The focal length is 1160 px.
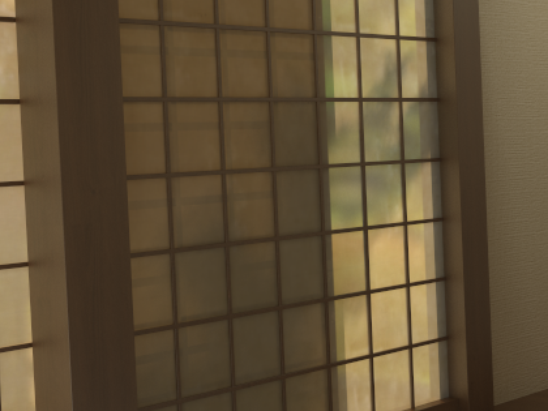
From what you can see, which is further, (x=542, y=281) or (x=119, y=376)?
(x=542, y=281)

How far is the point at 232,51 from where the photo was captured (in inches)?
158

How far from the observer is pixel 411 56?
4.78m

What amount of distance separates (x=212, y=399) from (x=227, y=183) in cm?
74

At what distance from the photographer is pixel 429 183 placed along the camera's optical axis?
4871mm

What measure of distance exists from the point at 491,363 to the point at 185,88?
1.99 metres

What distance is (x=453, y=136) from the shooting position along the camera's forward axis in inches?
192

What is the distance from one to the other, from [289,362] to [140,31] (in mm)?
1333

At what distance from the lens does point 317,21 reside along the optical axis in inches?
171

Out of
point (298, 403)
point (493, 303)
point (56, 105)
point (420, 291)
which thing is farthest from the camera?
point (493, 303)

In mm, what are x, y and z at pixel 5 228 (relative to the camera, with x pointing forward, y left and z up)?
(3456, 813, -71)

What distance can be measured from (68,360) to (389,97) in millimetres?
1893

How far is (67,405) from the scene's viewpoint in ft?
11.2

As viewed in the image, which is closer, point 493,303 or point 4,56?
point 4,56

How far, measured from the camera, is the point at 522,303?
5355mm

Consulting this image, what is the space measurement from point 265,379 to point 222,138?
2.86 feet

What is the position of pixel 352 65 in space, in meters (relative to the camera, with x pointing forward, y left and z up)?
(4.50, -0.30, 0.54)

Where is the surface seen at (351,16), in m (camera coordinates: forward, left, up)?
(4.50, -0.30, 0.73)

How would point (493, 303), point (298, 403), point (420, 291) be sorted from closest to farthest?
point (298, 403), point (420, 291), point (493, 303)

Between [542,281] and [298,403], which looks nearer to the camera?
[298,403]

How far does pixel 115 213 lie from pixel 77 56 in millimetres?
489

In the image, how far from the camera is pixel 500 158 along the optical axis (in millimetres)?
5226

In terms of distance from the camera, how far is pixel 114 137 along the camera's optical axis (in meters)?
3.51
